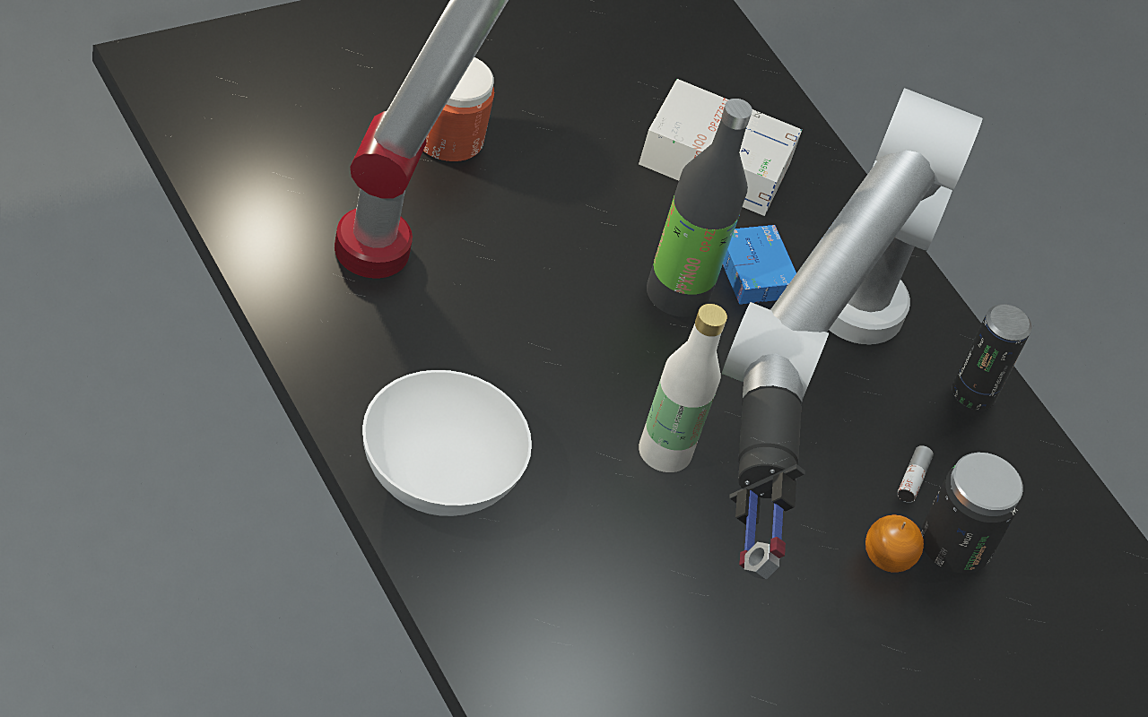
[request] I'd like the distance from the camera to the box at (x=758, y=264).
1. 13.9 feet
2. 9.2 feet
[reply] 2
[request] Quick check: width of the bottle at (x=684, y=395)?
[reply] 0.2 feet
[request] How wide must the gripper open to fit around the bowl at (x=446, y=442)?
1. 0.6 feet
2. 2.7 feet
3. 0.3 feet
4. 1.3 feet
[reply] 1
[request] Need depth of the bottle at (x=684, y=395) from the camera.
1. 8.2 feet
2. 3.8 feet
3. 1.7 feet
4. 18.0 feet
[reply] 1
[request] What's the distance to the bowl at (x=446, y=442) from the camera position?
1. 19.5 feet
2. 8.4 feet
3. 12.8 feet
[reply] 2
